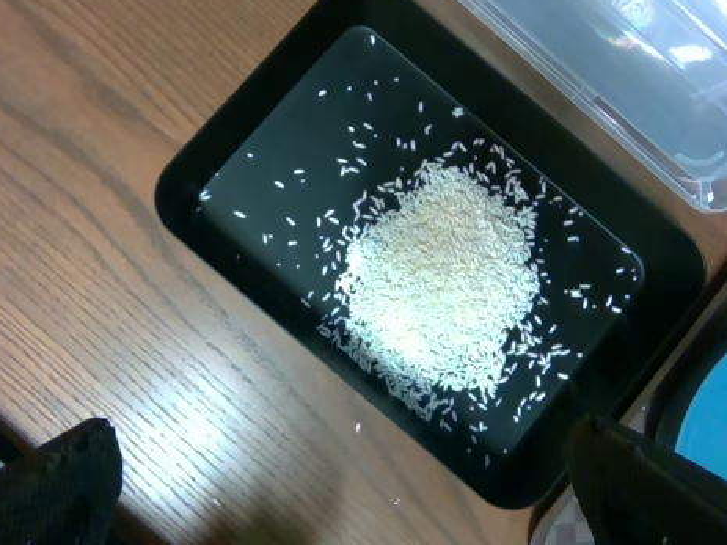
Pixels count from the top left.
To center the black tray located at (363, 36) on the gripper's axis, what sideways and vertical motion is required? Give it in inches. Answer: right 0.5; up 2.3
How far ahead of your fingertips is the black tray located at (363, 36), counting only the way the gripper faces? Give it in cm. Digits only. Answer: 28.1
